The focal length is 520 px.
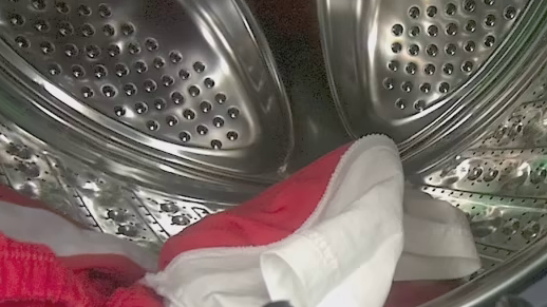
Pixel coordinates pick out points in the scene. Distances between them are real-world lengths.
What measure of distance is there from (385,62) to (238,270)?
0.26 metres

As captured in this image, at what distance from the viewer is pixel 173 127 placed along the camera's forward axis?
46.7 cm

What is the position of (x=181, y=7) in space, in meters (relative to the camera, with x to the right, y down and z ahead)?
(-0.063, -0.104, 0.415)

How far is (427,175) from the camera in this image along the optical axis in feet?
1.48

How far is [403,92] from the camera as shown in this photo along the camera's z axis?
1.478ft

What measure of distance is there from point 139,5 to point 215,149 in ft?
0.41

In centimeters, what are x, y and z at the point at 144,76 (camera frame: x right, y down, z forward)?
(-9.7, -5.8, 44.8)

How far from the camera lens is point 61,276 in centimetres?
18.3

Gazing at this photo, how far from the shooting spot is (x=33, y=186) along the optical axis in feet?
1.33

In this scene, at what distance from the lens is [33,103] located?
1.450 feet

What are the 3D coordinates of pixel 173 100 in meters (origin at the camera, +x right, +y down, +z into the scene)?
(-0.078, -0.041, 0.458)

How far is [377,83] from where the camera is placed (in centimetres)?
44.7

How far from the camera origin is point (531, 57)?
1.368 ft

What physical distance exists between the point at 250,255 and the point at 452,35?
0.938 feet

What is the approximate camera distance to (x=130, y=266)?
0.26m

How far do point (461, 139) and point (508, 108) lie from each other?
0.05 meters

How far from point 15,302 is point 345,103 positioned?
0.32 metres

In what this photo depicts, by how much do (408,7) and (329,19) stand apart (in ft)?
0.22
